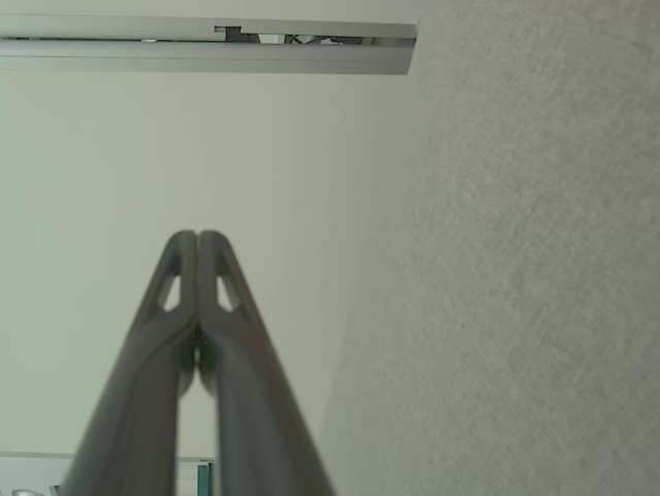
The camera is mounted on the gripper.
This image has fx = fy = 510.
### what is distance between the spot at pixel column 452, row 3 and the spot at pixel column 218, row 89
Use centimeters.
Around 40.7 cm.

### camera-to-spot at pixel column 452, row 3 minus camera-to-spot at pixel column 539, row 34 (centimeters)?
8.3 cm behind.

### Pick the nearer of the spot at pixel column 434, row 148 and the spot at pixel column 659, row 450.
The spot at pixel column 659, row 450 is nearer the lens.

